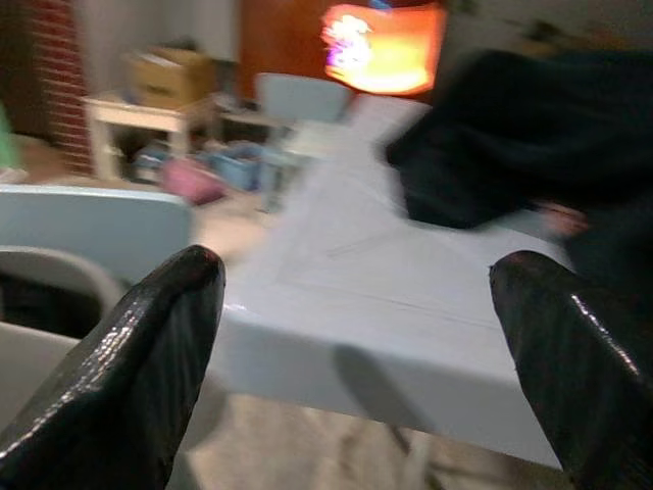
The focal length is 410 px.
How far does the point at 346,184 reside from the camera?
0.322 metres

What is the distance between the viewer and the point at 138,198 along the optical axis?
18.94 inches

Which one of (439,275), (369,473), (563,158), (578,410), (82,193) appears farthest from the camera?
(369,473)

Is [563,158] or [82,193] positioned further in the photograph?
[82,193]

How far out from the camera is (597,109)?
0.251 m

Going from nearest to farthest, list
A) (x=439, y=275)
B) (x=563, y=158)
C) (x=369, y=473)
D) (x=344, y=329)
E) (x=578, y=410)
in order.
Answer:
(x=578, y=410)
(x=344, y=329)
(x=439, y=275)
(x=563, y=158)
(x=369, y=473)

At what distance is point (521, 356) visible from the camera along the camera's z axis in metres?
0.088

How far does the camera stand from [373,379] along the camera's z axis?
6.43 inches

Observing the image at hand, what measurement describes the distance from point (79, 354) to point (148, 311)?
0.038ft

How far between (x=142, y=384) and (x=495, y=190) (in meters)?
0.259

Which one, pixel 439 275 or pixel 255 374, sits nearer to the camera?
pixel 255 374

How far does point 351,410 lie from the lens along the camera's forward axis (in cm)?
17.0

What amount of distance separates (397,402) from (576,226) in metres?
0.178

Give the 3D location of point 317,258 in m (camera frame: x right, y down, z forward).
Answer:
(-0.005, 0.009, 0.214)

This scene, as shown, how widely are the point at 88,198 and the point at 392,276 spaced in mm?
413

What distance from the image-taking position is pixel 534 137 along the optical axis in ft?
0.886

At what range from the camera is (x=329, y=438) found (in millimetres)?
903

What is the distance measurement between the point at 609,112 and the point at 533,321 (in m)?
0.230

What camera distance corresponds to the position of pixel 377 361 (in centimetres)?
16.1

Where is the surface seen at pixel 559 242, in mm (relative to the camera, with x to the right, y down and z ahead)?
(147, 0, 257)

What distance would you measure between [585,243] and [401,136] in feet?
0.538

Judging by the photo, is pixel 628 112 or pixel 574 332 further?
pixel 628 112

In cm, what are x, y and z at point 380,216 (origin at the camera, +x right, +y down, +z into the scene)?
(3.5, -1.7, 27.0)
